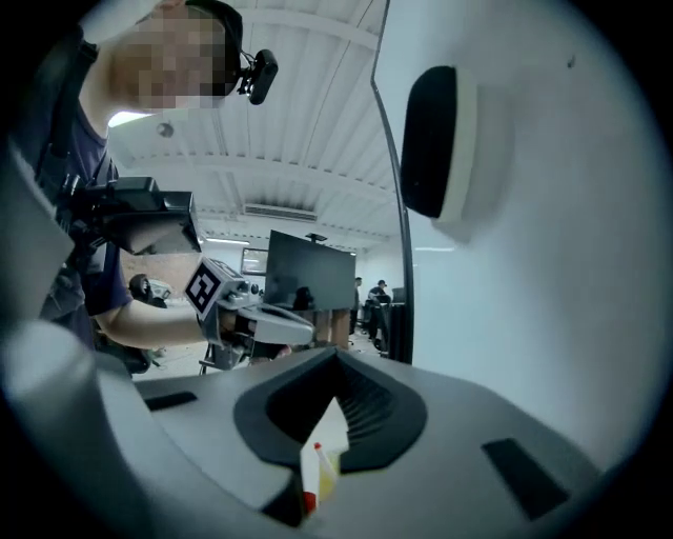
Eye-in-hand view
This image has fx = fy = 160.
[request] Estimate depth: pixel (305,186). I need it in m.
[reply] 2.5 meters.
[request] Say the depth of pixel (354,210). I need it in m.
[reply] 3.2 meters.
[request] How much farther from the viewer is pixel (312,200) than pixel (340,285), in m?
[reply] 1.0 meters.
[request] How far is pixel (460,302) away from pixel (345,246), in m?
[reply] 4.6 meters.
